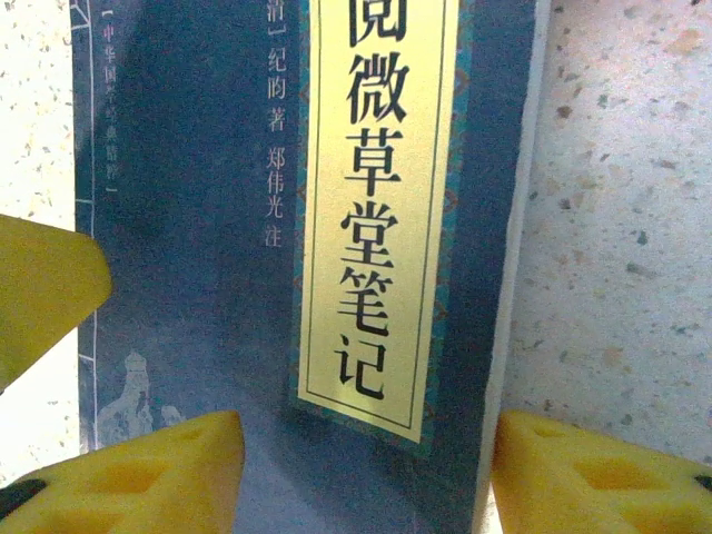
How far does point column 358, row 466 sit from the yellow title label located at column 378, row 200 (millimeters)? 59 mm
Is point column 579, row 312 nearer the camera than point column 165, row 315, or is it the reverse? point column 579, row 312
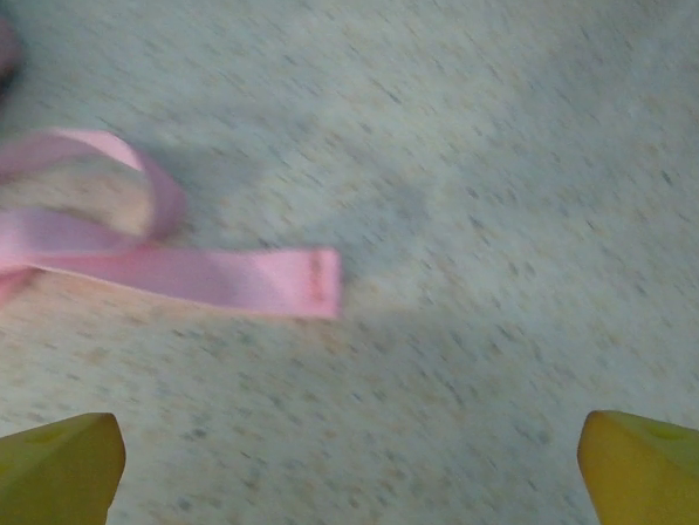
How far does the loose pink strap located at column 201, row 274 sit from point column 632, row 468 (millimeters)? 142 mm
Is the loose pink strap located at column 201, row 274 nearer the camera than point column 664, row 227, or is it the reverse? the loose pink strap located at column 201, row 274
